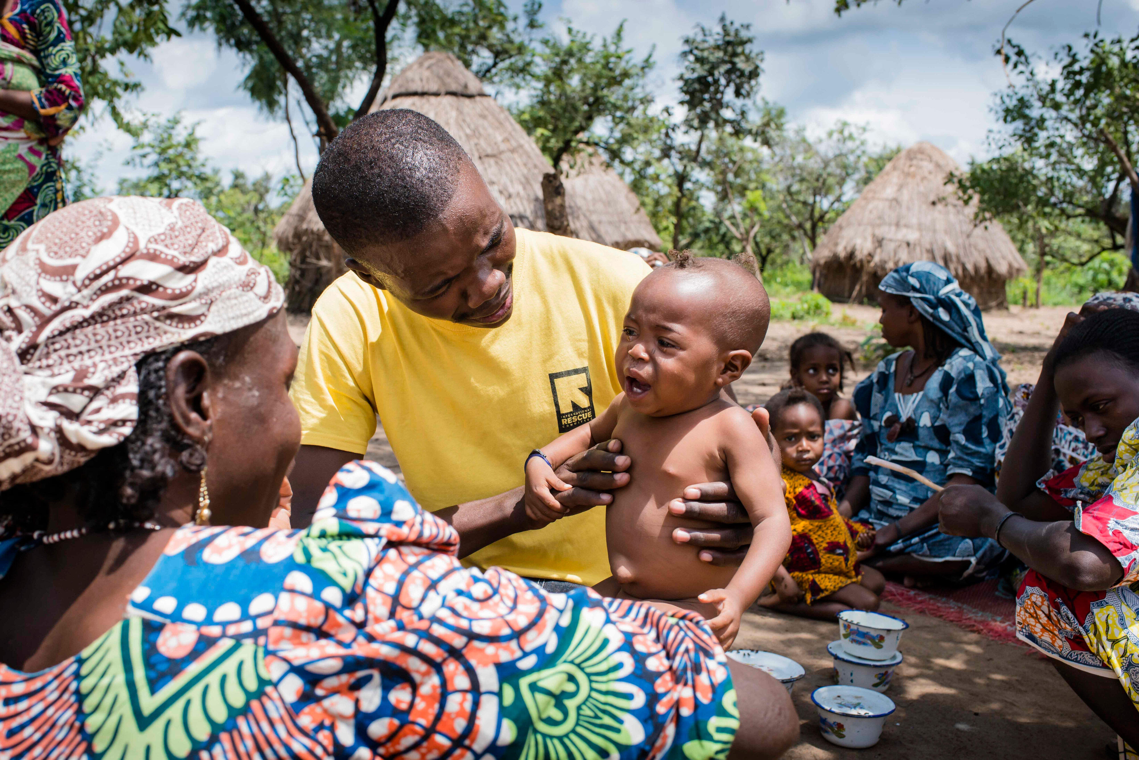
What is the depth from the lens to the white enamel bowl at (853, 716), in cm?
294.3
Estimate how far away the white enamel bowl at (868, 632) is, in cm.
344.1
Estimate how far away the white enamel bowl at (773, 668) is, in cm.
320.7
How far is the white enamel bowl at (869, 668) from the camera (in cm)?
333.8
